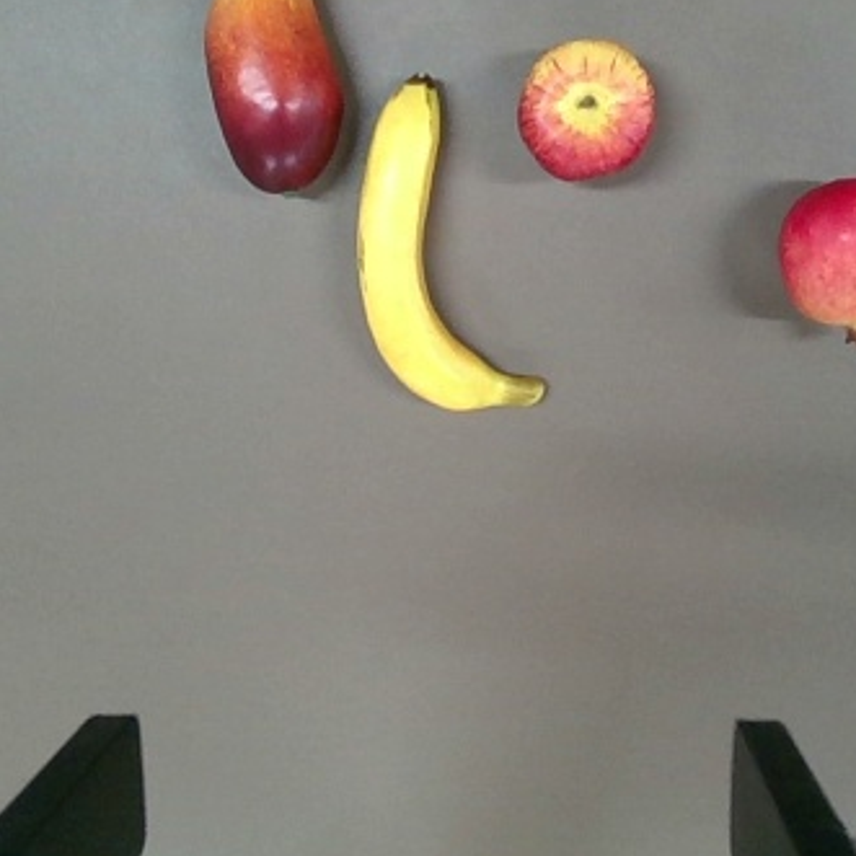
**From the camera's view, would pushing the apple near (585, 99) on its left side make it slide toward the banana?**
No

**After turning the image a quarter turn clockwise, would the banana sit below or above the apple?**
Above

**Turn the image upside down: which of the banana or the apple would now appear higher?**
The banana

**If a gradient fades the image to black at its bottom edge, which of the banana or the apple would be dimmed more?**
The banana

